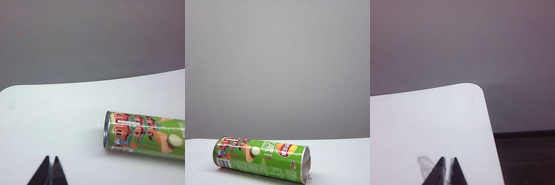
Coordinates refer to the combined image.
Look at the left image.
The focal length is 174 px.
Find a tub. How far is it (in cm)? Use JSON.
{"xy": [147, 135], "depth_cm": 27.4}
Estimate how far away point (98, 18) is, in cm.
71.5
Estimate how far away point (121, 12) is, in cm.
71.6
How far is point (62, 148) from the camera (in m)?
0.324
